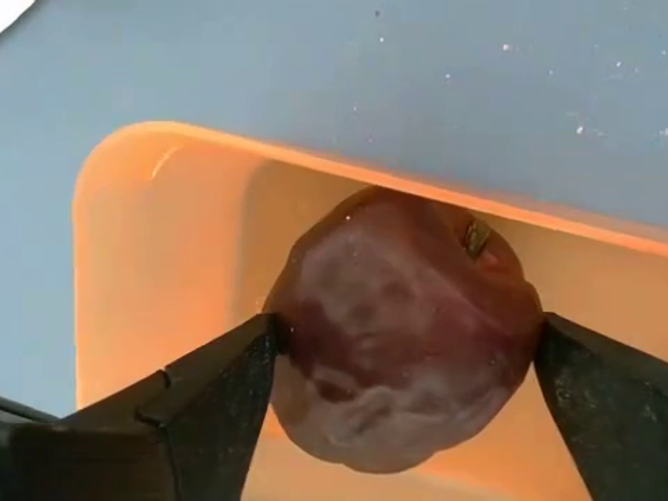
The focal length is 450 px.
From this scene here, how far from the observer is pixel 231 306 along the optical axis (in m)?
0.18

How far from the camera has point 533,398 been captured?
16.4cm

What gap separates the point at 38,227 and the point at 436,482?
187mm

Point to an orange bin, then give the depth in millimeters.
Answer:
[162, 238], 169 millimeters

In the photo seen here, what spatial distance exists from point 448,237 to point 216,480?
6.3cm

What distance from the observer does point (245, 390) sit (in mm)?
84

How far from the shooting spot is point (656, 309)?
146 millimetres

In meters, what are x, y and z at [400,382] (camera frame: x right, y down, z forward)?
(0.014, 0.027, 0.091)

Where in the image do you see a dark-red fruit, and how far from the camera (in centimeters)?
[397, 327], 9.0 centimeters

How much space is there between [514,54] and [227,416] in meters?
0.12

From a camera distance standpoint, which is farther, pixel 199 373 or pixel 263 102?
pixel 263 102

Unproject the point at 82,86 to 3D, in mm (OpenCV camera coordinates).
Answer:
(-83, -54, 152)

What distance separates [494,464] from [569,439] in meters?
0.10

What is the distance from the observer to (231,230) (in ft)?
0.54

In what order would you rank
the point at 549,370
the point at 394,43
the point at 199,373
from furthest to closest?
the point at 394,43 > the point at 549,370 > the point at 199,373

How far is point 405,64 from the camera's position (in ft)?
0.43

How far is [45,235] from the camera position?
0.578 feet

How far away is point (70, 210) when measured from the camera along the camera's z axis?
0.558ft
